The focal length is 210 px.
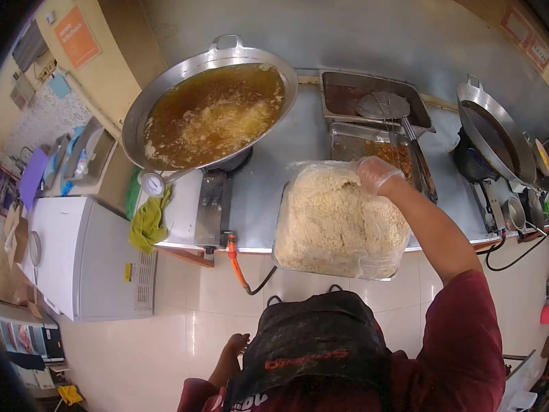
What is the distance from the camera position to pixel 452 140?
779 mm

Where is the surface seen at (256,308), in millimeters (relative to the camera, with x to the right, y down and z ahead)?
(-140, 735, 1399)

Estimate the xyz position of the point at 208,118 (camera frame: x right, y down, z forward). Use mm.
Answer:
(-192, -244, 543)

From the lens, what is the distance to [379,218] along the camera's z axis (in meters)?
0.48

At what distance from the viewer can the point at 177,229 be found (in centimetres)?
67.9

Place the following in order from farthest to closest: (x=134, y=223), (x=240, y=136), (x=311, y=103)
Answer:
(x=311, y=103), (x=134, y=223), (x=240, y=136)

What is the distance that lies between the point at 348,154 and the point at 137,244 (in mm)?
881

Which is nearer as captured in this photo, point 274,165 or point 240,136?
point 240,136

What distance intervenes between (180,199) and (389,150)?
0.83 meters

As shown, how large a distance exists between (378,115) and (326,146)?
0.920 feet

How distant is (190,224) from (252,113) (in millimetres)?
410

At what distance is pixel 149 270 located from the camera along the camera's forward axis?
1161 millimetres

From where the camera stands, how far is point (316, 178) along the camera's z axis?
521mm

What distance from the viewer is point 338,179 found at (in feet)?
1.69

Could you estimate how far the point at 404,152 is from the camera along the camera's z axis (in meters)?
0.73

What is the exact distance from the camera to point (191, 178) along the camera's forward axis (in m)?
0.77

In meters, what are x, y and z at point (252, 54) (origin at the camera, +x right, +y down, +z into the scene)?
(-0.094, -0.552, 0.628)

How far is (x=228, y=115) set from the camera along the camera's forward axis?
540 millimetres

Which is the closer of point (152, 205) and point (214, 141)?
point (214, 141)

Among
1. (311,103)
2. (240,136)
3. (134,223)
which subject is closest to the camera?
(240,136)

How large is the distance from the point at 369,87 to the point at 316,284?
135.7 centimetres

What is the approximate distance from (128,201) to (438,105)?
6.176ft
